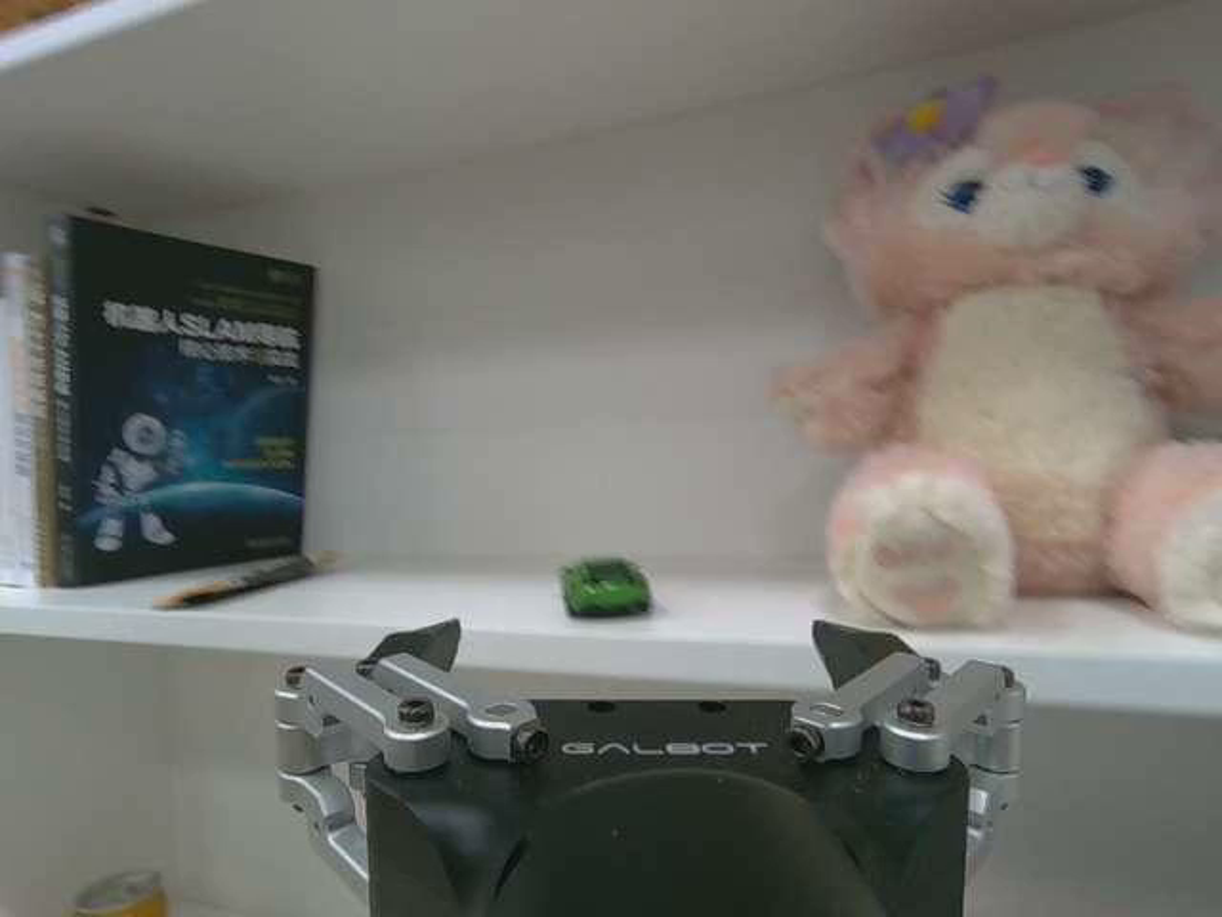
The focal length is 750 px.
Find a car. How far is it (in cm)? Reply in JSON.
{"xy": [606, 583], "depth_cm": 34.0}
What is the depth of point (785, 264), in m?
0.511
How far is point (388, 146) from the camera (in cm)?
57.0
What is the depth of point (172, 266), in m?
0.563
